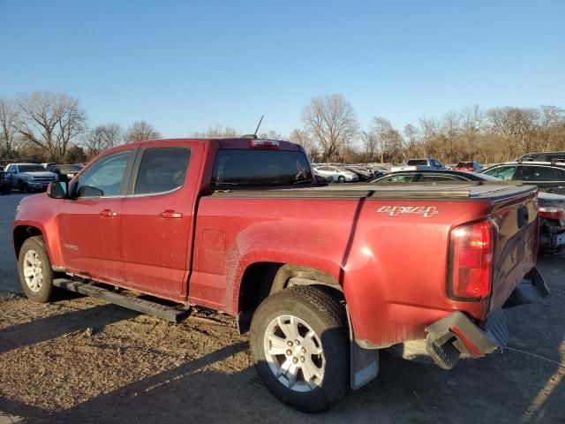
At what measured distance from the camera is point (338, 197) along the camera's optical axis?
2943mm

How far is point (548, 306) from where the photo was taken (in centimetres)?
529

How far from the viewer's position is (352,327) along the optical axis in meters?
2.83

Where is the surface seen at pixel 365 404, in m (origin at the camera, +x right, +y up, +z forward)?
(0.60, -1.39, 3.25)

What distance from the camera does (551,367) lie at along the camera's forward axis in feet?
12.4

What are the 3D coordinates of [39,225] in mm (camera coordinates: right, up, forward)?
(-2870, -161, 5297)

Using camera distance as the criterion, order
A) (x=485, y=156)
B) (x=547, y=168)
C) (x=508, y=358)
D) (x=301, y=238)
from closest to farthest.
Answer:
(x=301, y=238) < (x=508, y=358) < (x=547, y=168) < (x=485, y=156)

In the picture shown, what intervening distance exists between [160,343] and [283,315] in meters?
1.79

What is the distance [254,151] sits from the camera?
437 centimetres

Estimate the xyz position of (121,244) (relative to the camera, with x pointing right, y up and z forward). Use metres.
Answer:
(-1.55, -0.31, 4.31)

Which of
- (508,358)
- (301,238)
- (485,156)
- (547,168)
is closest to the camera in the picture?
(301,238)

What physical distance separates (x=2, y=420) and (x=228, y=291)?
1715 millimetres

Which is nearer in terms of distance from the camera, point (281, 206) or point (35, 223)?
point (281, 206)

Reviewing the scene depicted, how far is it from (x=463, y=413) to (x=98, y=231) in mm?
3646

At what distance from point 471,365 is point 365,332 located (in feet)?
5.47

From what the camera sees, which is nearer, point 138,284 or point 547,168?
point 138,284

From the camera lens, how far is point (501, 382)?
3537mm

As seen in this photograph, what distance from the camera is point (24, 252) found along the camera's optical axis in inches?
224

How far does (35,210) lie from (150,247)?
7.54ft

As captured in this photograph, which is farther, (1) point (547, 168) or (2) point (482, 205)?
(1) point (547, 168)

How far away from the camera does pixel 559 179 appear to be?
33.8 ft

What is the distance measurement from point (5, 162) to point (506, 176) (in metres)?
70.0

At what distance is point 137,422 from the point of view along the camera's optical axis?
303 centimetres
